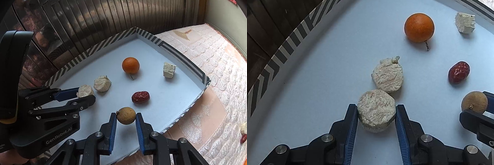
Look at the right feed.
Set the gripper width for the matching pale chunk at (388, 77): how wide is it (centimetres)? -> 2.7 centimetres wide.
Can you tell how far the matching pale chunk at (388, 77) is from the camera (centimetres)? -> The matching pale chunk at (388, 77) sits about 13.4 centimetres away.
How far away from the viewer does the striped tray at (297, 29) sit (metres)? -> Its depth is about 0.130 metres.
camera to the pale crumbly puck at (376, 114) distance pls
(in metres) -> The depth is 0.112 metres.
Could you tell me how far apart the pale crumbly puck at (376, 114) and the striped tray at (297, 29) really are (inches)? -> Looks like 4.2 inches.
